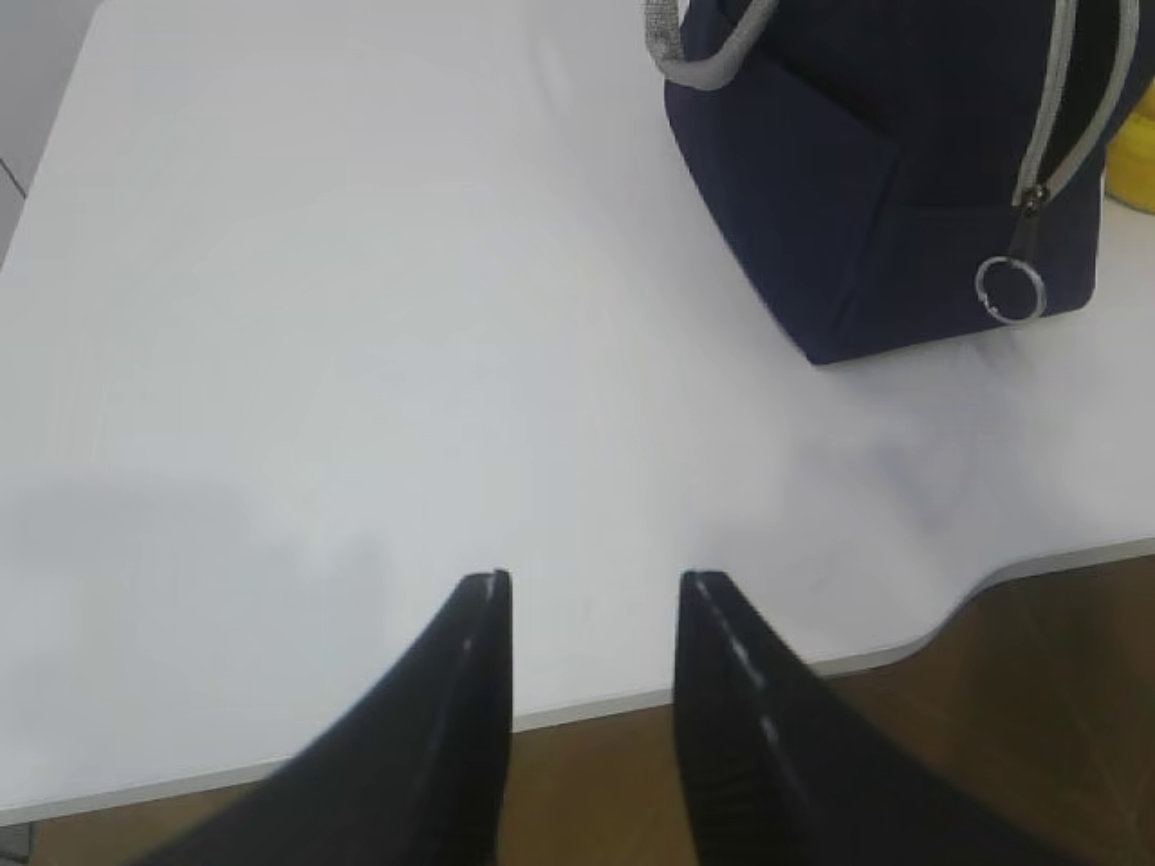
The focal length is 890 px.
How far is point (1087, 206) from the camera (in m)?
0.371
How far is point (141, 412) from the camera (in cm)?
42.3
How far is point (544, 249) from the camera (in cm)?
48.4
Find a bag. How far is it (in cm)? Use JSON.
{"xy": [905, 161], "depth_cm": 33.0}
